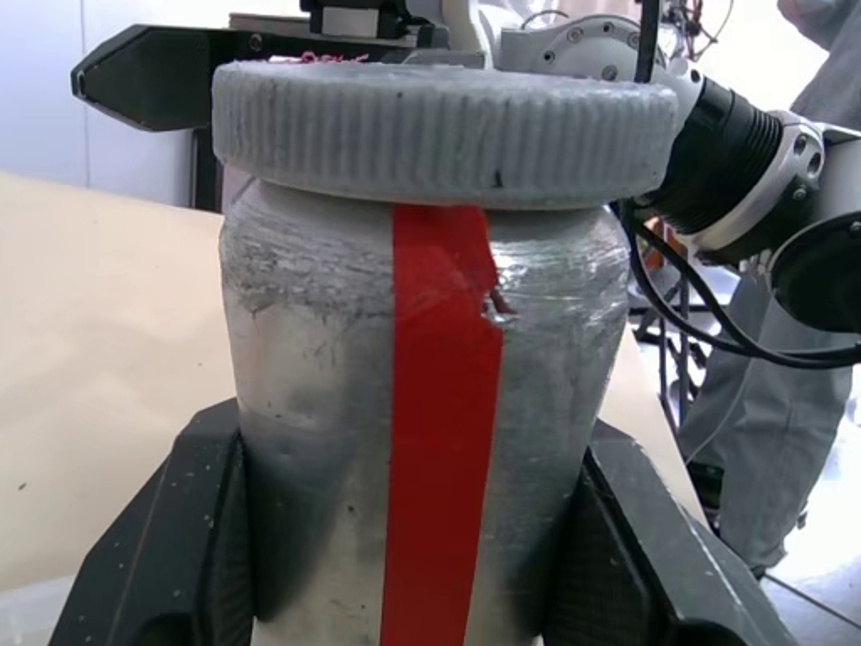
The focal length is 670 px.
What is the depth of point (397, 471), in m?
0.064
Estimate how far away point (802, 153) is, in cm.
26.3
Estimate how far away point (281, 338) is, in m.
0.065
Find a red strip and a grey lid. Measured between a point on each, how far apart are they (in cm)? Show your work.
Red strip: at (448, 347), depth ≈ 6.0 cm
Grey lid: at (402, 133), depth ≈ 5.7 cm
Gap across the image ≈ 1.9 cm
Depth gap = 6.0 − 5.7 = 0.3 cm
Total distance = √(gap across the image² + depth gap²) = √(1.9² + 0.3²) = 1.9 cm
